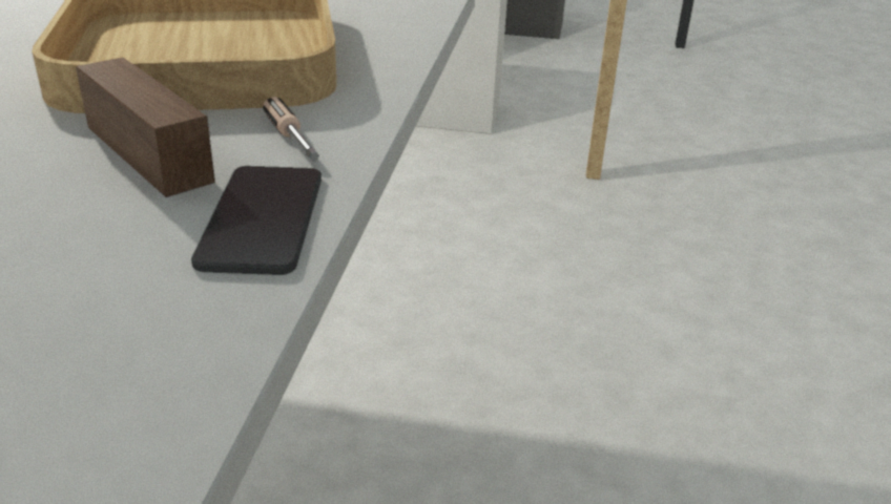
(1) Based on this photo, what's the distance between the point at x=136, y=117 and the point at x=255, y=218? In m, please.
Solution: 0.131 metres.
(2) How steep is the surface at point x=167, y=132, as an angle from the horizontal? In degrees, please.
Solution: 89 deg.
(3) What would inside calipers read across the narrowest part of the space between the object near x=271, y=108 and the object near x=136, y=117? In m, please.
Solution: 0.078 metres.
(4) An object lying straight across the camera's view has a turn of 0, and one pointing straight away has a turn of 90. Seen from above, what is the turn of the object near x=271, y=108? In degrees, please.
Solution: 63 deg.
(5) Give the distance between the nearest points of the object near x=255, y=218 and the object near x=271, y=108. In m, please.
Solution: 0.013 metres.
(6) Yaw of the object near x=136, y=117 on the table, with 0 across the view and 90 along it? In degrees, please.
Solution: 50 deg.
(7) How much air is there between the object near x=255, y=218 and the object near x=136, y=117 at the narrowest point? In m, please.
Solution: 0.013 metres.
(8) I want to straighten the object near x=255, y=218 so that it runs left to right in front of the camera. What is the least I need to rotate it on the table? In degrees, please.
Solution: 89 deg.
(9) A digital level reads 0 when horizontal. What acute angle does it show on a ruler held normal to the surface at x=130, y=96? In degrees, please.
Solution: 90 deg.
